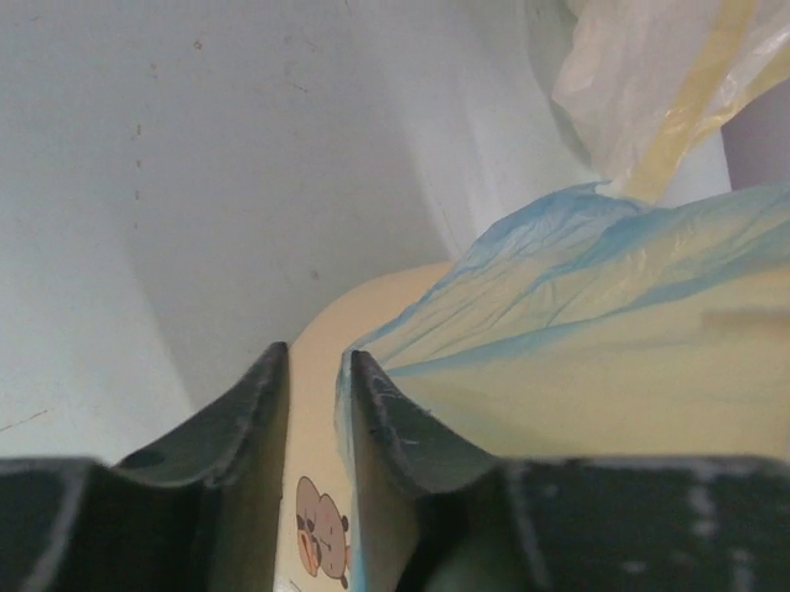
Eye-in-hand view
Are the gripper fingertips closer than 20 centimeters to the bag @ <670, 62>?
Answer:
no
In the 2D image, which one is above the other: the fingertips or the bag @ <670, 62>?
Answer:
the bag @ <670, 62>
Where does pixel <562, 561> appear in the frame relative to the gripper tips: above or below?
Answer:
below
